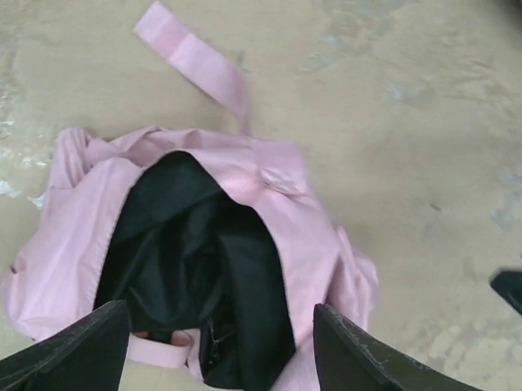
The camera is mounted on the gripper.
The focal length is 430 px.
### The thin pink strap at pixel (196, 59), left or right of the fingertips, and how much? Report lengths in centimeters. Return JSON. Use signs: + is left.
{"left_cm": 2.9}

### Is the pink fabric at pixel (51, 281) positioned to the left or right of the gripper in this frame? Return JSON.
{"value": "left"}

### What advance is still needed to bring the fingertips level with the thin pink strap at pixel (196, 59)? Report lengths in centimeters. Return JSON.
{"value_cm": 25.3}

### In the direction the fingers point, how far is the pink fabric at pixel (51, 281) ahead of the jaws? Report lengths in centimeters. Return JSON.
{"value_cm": 8.5}

